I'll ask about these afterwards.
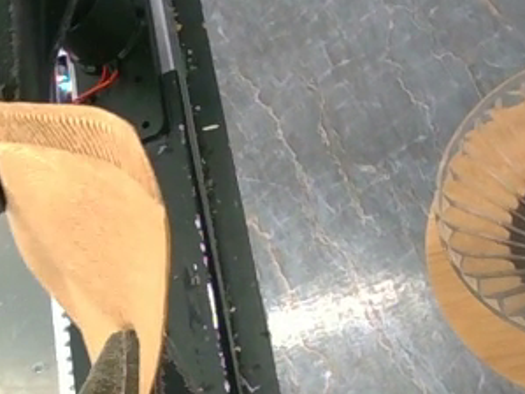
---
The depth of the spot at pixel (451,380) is 43.1 centimeters.
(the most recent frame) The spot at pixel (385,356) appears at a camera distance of 44.9 centimeters.
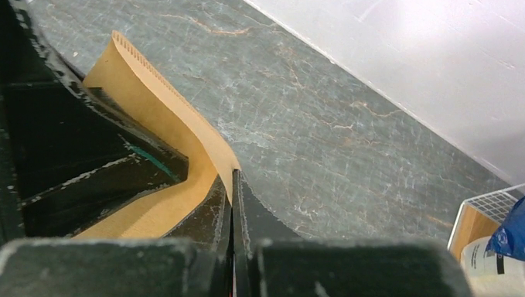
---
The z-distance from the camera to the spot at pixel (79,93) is 11.0 centimeters.
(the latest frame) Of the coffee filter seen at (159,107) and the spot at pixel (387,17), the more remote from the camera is the spot at pixel (387,17).
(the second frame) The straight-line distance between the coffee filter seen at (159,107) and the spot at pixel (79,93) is 3.7 centimeters.
